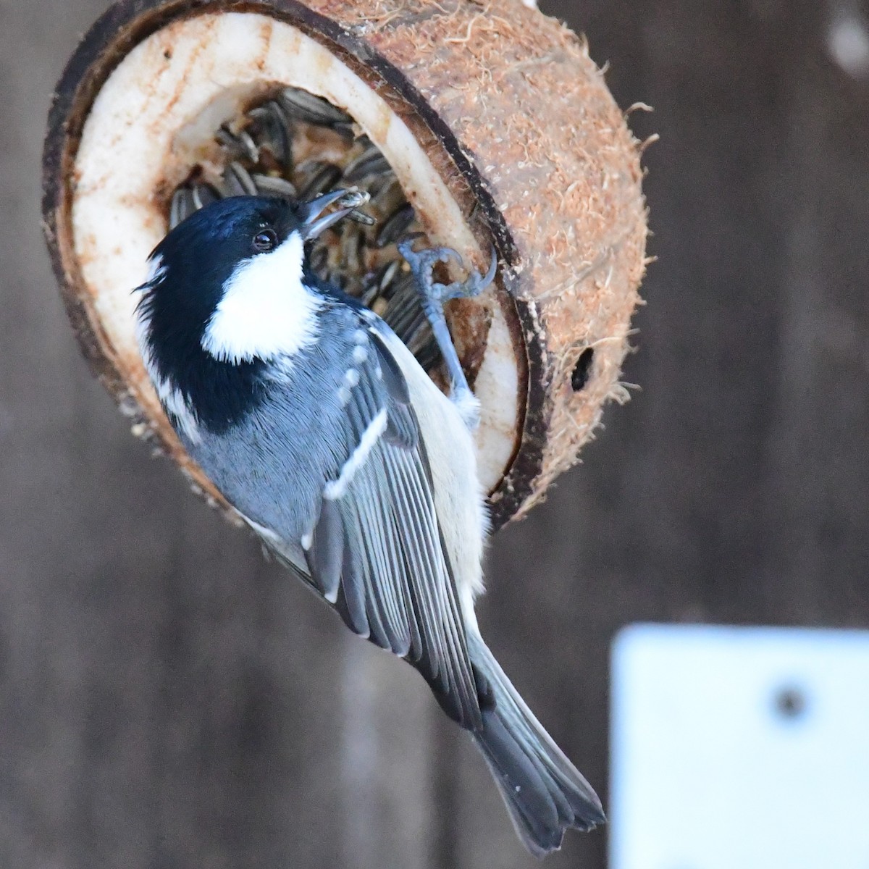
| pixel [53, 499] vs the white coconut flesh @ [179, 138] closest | white coconut flesh @ [179, 138] |
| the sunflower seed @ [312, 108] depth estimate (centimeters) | 25.6 |
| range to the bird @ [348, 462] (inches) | 9.9 |
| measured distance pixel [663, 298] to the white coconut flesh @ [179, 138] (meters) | 0.103 |
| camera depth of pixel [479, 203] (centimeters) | 22.9 |
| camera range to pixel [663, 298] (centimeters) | 31.3 |
